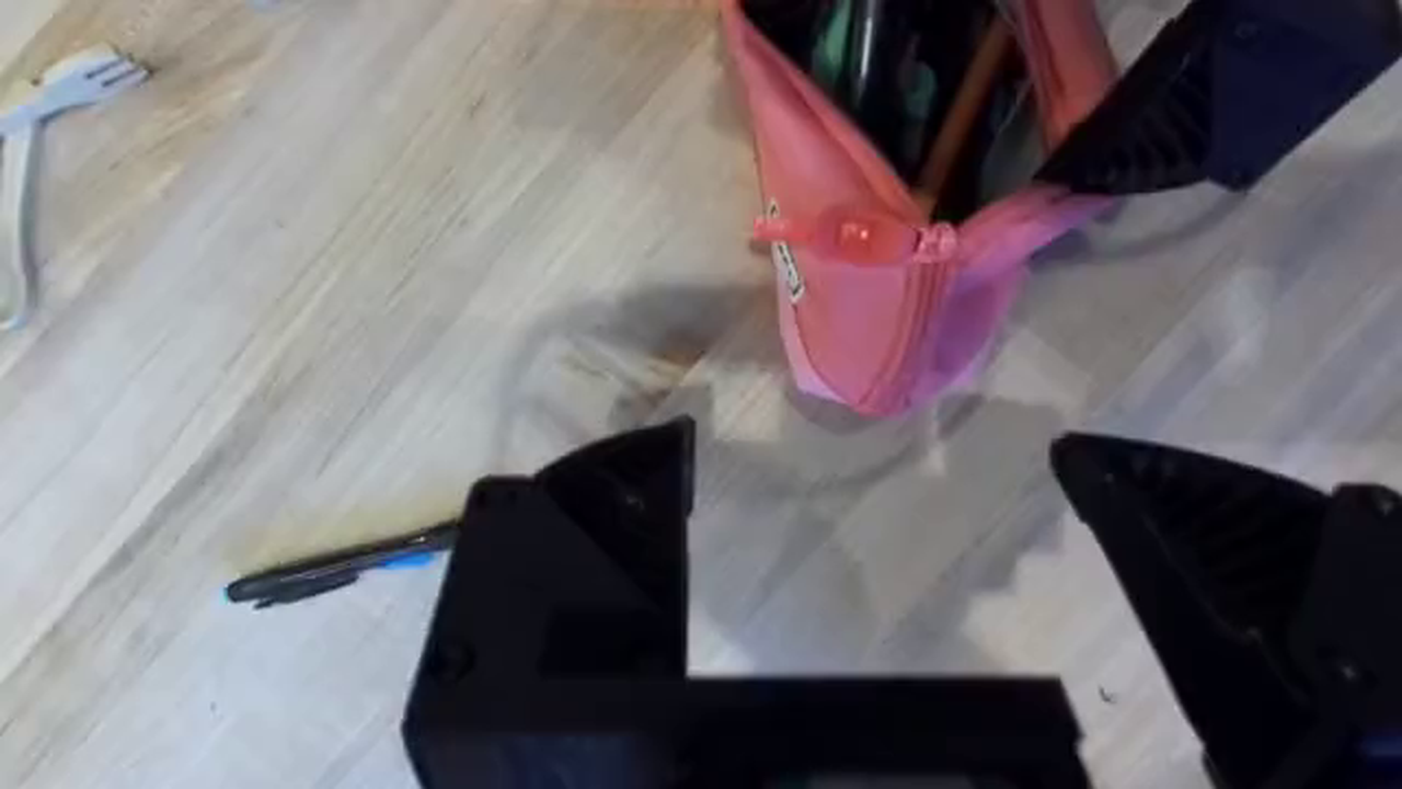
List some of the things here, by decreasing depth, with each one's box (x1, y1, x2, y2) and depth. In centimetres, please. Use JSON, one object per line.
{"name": "black pen", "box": [226, 519, 460, 609], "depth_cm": 34.9}
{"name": "brown pencil", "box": [916, 15, 1014, 215], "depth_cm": 29.5}
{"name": "pink pencil case", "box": [721, 0, 1117, 416], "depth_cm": 26.4}

